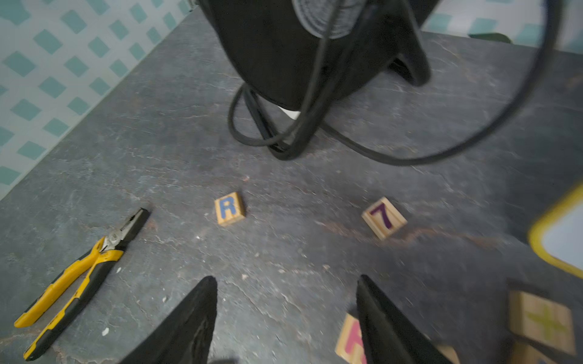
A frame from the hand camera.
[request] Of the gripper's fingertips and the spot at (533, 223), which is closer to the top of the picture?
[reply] the spot at (533, 223)
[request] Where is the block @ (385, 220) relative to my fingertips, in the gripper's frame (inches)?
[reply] 4.0 right, then 1.7 down, then 4.2 forward
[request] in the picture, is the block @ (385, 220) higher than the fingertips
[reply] yes
